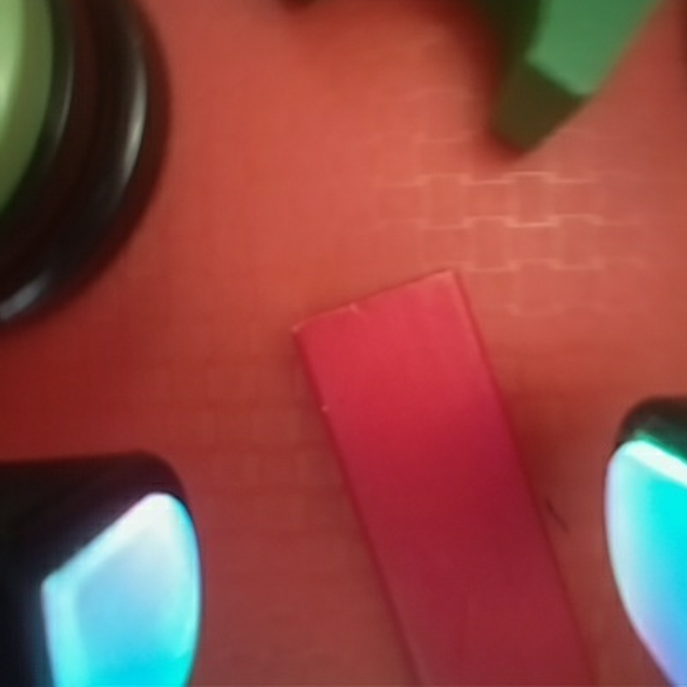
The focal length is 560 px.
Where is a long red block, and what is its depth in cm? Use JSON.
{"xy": [401, 379], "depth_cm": 8.8}
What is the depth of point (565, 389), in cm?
10.6
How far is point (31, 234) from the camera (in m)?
0.08
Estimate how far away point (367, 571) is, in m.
0.10
